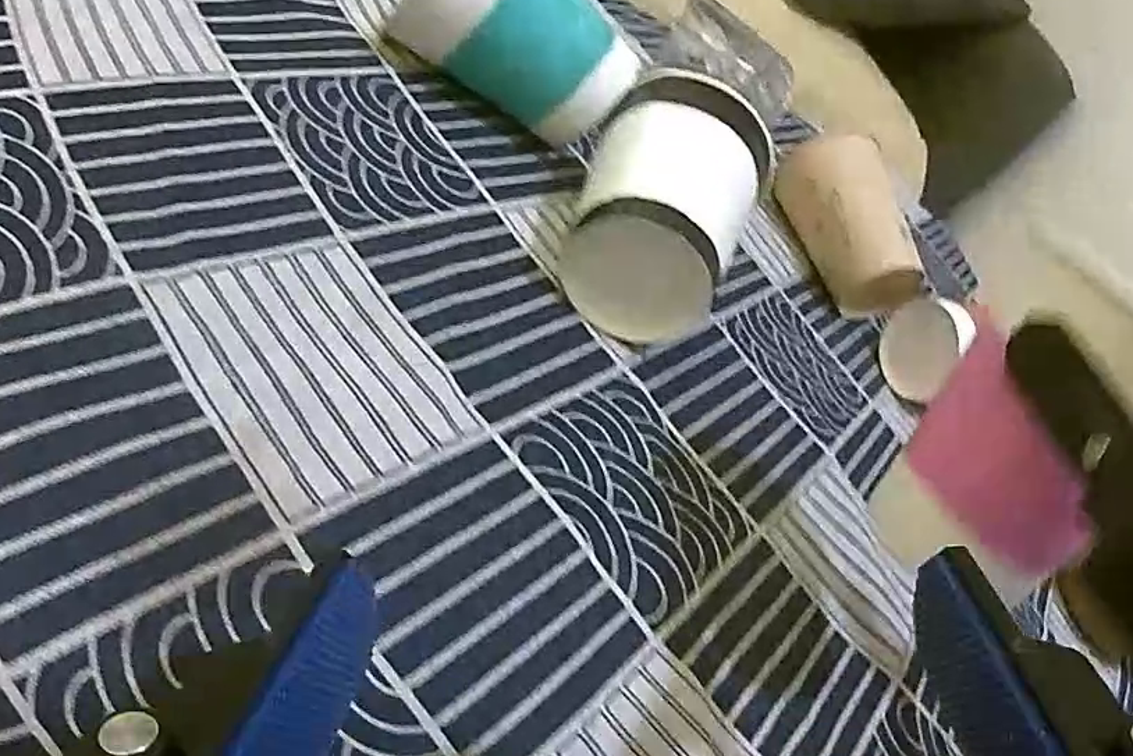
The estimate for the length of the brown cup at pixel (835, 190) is 10.2cm.
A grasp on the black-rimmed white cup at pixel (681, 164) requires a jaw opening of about 5.7cm.
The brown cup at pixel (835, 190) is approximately 5.7cm in width.
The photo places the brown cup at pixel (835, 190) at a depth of 44.9cm.
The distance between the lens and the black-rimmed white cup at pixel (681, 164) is 30.1cm.
